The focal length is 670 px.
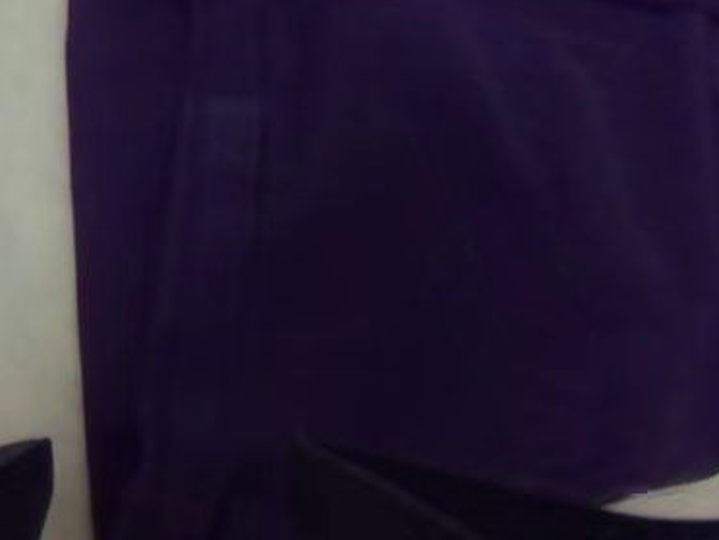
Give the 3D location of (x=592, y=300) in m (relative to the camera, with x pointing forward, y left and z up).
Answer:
(0.174, -0.064, -0.008)

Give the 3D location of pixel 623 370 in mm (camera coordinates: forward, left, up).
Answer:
(175, -75, -27)

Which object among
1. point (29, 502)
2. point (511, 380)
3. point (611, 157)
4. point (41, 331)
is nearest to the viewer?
point (29, 502)

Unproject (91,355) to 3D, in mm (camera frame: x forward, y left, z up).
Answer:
(127, 54, -17)

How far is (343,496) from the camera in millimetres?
88

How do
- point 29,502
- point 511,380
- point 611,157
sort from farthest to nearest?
point 611,157 > point 511,380 > point 29,502

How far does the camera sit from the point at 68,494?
0.394 ft

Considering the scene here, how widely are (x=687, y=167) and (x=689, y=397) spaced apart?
0.243 ft

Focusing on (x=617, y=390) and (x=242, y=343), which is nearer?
(x=242, y=343)

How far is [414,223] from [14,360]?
94 millimetres

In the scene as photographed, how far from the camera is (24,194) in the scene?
0.426 feet

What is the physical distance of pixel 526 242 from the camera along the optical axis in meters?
0.168

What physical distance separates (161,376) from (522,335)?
0.292 feet

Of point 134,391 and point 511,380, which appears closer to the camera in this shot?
point 134,391

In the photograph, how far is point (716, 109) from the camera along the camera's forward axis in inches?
9.02

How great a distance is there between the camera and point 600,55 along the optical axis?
203 mm

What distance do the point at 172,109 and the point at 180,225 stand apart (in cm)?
2.9

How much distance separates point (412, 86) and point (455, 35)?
0.97 inches

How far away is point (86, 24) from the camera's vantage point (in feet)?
0.463

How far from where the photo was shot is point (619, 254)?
0.181m

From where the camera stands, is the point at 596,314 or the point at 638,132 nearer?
the point at 596,314

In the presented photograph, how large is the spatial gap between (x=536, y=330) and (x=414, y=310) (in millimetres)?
36

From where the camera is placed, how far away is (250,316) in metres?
0.134
